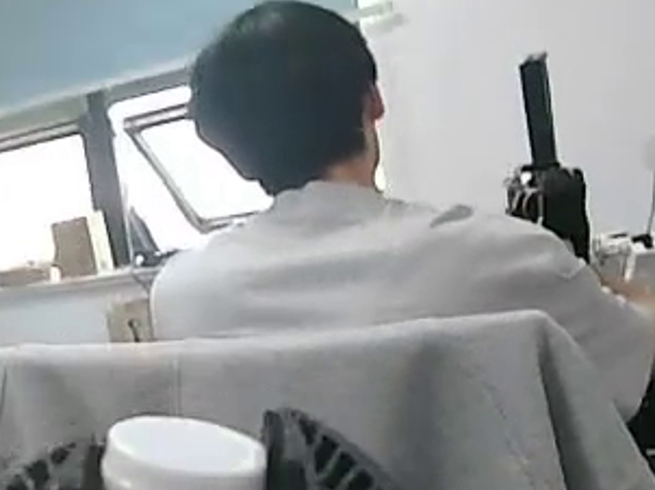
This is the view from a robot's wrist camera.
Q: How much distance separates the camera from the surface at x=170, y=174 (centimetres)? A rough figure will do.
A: 230
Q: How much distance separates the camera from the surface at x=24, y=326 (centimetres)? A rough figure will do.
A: 256
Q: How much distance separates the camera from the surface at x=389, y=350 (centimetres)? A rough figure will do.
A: 64
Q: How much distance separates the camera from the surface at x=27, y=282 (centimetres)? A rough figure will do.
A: 254
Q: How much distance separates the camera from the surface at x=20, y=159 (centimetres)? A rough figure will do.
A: 251
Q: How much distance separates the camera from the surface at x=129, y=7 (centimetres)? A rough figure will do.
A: 229
